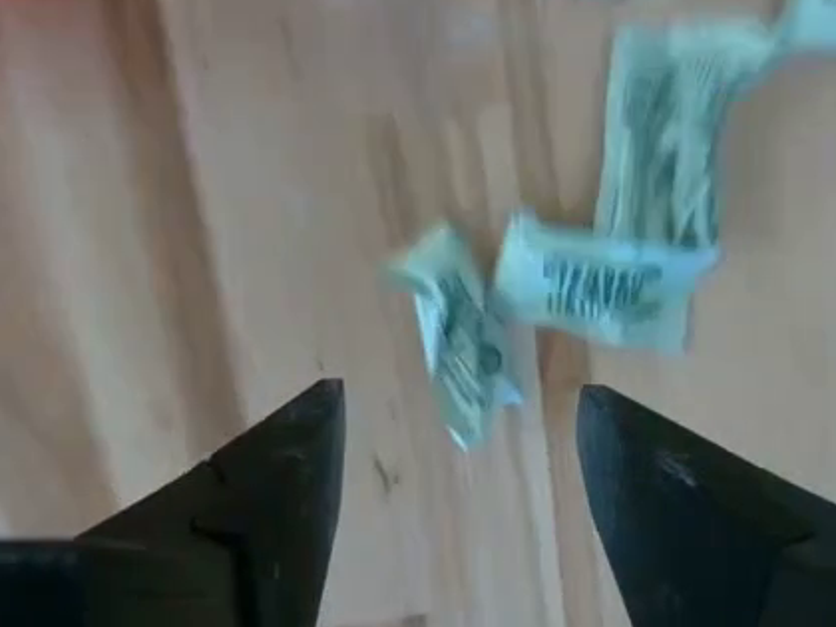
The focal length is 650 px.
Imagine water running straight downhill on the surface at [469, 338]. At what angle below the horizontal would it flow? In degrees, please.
14
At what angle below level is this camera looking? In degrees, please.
77
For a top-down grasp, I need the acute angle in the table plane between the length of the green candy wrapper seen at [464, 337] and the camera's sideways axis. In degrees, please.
71
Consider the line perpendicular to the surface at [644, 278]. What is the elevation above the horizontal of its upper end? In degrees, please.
72
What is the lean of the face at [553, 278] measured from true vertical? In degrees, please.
68
